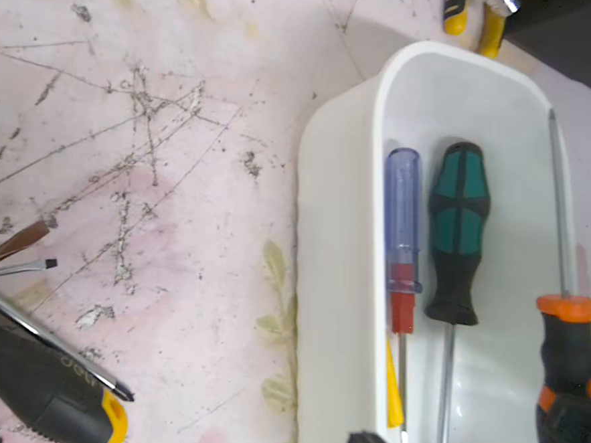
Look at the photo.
(1) For this image, determine the depth of the point at 104,209.
Solution: 19.1 cm
(2) For this image, determine the depth of the point at 322,177.
Solution: 24.1 cm
(3) For this image, determine the depth of the point at 393,114.
Solution: 30.9 cm
(4) For this image, determine the depth of the point at 20,173.
Solution: 16.7 cm
